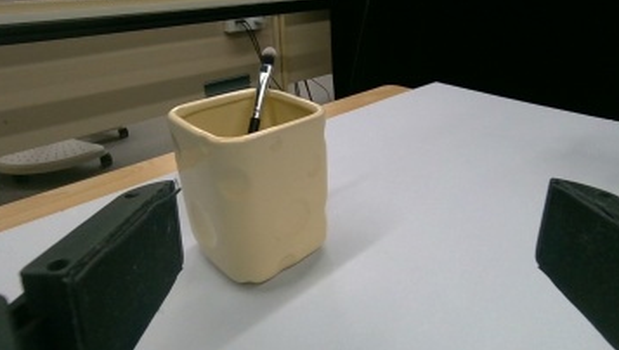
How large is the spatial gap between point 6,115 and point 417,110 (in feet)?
4.076

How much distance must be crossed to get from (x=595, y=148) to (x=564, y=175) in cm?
9.2

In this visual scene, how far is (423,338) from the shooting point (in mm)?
214

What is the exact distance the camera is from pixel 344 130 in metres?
0.489

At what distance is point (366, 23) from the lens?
1.453 metres

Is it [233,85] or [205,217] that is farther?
[233,85]

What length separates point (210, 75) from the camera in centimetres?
152.5

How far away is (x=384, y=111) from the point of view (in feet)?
1.804

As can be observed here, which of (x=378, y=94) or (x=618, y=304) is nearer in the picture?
(x=618, y=304)

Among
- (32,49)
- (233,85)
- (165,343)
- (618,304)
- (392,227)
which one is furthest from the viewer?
(233,85)

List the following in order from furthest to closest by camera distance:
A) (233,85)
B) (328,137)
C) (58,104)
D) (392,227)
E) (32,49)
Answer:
(233,85) > (58,104) > (32,49) > (328,137) > (392,227)

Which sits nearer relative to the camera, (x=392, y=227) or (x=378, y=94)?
(x=392, y=227)

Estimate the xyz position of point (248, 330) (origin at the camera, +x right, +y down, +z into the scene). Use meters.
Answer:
(-0.036, 0.092, 0.225)

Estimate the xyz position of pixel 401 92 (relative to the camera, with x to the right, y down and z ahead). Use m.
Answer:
(0.169, -0.151, 0.685)

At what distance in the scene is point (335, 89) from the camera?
159.9cm

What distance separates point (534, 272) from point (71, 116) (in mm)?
1420

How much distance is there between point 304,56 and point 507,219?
1.595 metres

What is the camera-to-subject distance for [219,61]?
1.520 meters

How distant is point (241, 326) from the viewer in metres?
0.227

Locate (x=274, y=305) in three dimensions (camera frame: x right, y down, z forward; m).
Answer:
(-0.022, 0.083, 0.240)

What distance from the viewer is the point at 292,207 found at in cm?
23.9

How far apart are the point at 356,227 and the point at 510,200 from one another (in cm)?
14.7

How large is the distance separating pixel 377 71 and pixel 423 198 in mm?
1316
